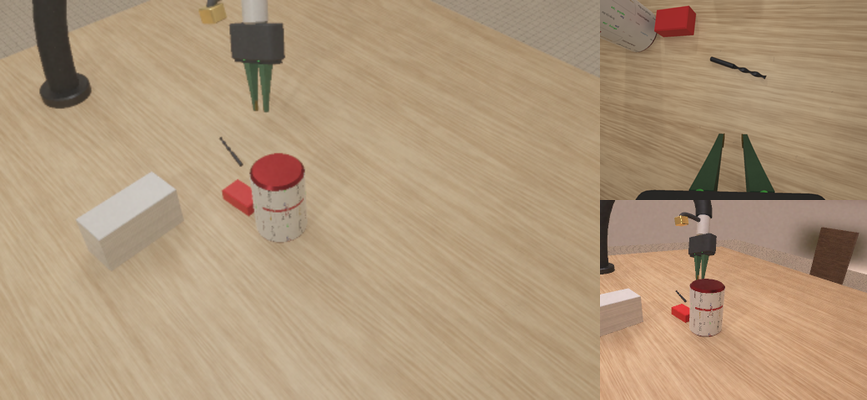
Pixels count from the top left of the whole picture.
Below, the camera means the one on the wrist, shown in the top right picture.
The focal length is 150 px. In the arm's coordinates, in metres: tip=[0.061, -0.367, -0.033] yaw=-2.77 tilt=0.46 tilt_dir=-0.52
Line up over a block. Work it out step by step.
Block: pixel (675, 22)
Where the gripper would land: (740, 132)
Offset right in the image ≈ -0.090 m
Offset up in the image ≈ 0.151 m
Image right, in the arm's axes = (cos(yaw), sin(yaw)) = (cos(-2.77), sin(-2.77)) = (-0.932, -0.363)
Image up, in the arm's axes = (-sin(yaw), cos(yaw)) = (0.363, -0.932)
Move = offset right × image right + offset up × image up = -0.090 × (-0.932, -0.363) + 0.151 × (0.363, -0.932) = (0.139, -0.108) m
Goal = tip + move = (0.061, -0.367) + (0.139, -0.108) = (0.200, -0.475) m
Distance to move = √(0.139² + (-0.108)²) = 0.176 m
Already lined up (within 0.02 m)? 0.176 ≥ 0.02, so no
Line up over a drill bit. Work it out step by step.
Drill bit: pixel (735, 67)
Where the gripper would land: (740, 132)
Offset right in the image ≈ -0.006 m
Offset up in the image ≈ 0.085 m
Image right, in the arm's axes = (cos(yaw), sin(yaw)) = (cos(-2.77), sin(-2.77)) = (-0.932, -0.363)
Image up, in the arm's axes = (-sin(yaw), cos(yaw)) = (0.363, -0.932)
Move = offset right × image right + offset up × image up = -0.006 × (-0.932, -0.363) + 0.085 × (0.363, -0.932) = (0.036, -0.077) m
Goal = tip + move = (0.061, -0.367) + (0.036, -0.077) = (0.097, -0.444) m
Distance to move = √(0.036² + (-0.077)²) = 0.085 m
Already lined up (within 0.02 m)? 0.085 ≥ 0.02, so no
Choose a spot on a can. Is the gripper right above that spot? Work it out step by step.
Can: pixel (627, 24)
Where the gripper would land: (740, 132)
Offset right in the image ≈ -0.145 m
Offset up in the image ≈ 0.140 m
Image right, in the arm's axes = (cos(yaw), sin(yaw)) = (cos(-2.77), sin(-2.77)) = (-0.932, -0.363)
Image up, in the arm's axes = (-sin(yaw), cos(yaw)) = (0.363, -0.932)
Move = offset right × image right + offset up × image up = -0.145 × (-0.932, -0.363) + 0.140 × (0.363, -0.932) = (0.186, -0.078) m
Goal = tip + move = (0.061, -0.367) + (0.186, -0.078) = (0.247, -0.445) m
Distance to move = √(0.186² + (-0.078)²) = 0.202 m
Lined up (within 0.02 m)? 0.202 ≥ 0.02, so no
